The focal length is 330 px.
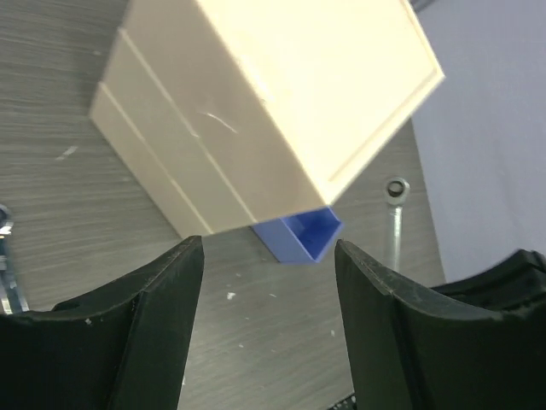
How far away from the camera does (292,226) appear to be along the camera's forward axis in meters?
0.488

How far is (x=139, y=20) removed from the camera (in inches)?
8.35

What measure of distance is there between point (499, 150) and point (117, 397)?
0.791 meters

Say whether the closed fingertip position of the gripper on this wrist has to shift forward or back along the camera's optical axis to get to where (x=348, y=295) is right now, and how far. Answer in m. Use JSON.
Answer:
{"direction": "back", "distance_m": 0.027}

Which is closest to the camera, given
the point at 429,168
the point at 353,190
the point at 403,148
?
the point at 353,190

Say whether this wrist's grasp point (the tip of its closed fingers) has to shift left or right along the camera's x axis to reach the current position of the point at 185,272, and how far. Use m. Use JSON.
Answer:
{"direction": "left", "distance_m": 0.029}

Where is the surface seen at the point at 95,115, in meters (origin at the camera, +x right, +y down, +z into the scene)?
(-0.181, -0.093, 0.339)

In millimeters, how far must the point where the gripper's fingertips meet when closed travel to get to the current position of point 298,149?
71

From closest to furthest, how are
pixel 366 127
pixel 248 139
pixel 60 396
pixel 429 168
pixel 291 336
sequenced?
pixel 60 396, pixel 248 139, pixel 366 127, pixel 291 336, pixel 429 168

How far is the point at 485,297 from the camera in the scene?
0.251 metres

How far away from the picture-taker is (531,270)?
240 millimetres

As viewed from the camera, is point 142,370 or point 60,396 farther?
point 142,370

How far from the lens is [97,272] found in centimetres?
33.5

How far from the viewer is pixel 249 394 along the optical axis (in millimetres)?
407

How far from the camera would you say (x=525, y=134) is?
63.4 cm

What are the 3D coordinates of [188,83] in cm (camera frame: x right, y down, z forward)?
(-5.5, -8.0, 21.8)

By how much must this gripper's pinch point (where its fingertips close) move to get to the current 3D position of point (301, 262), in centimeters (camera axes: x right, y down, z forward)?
(3.8, 5.5, 27.8)

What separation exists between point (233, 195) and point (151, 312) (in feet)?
0.597

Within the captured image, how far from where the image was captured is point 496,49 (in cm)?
65.7

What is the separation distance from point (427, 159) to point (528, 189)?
20.3cm

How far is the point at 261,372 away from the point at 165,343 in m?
0.367

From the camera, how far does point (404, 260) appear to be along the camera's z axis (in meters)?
0.641

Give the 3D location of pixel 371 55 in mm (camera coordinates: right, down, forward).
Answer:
(78, -120, 264)

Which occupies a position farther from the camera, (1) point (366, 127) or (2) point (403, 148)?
(2) point (403, 148)

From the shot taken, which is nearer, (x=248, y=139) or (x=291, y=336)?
(x=248, y=139)

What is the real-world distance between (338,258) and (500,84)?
28.34 inches

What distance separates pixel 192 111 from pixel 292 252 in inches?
9.56
